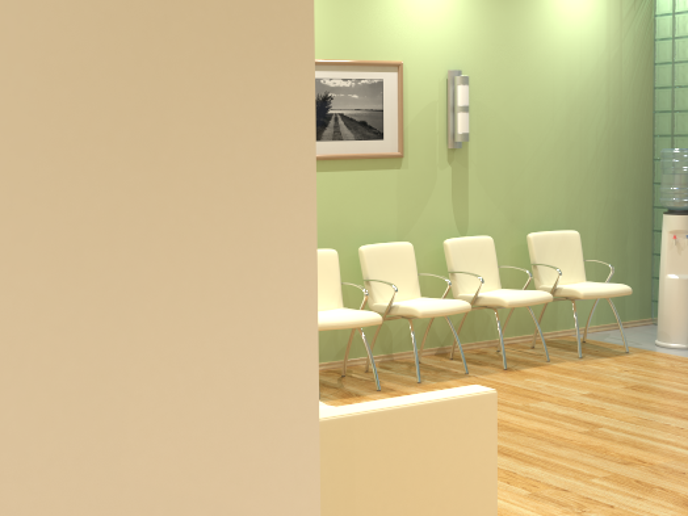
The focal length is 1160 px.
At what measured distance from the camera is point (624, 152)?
9867mm

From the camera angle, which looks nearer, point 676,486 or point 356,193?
point 676,486

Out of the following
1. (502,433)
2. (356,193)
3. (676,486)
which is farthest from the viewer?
(356,193)

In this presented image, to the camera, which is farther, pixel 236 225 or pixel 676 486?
pixel 676 486

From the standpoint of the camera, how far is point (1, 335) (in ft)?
8.87

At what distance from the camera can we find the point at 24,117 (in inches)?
106

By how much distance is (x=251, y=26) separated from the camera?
3028 mm

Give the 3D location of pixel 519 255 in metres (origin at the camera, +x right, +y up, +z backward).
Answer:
(1.36, 0.02, -9.28)

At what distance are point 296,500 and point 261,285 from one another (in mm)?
614

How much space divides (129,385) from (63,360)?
192 mm

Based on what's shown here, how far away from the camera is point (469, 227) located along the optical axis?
896 centimetres

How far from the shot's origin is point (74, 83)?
2756mm

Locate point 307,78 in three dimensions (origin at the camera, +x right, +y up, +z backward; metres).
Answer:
(-0.10, 0.49, -3.14)

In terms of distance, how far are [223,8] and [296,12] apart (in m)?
0.22

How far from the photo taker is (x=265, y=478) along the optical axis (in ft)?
10.4

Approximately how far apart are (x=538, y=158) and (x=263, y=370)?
6518 millimetres

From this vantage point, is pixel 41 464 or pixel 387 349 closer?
pixel 41 464

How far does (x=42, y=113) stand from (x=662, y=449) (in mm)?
4434

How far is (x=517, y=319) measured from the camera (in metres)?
9.32

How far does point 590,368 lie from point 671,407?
3.96 ft

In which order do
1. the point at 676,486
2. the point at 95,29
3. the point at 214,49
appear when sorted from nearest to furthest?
the point at 95,29 < the point at 214,49 < the point at 676,486

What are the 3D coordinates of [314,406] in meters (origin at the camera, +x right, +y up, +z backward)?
(-0.08, -0.41, -3.24)

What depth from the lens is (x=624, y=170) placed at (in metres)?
9.88
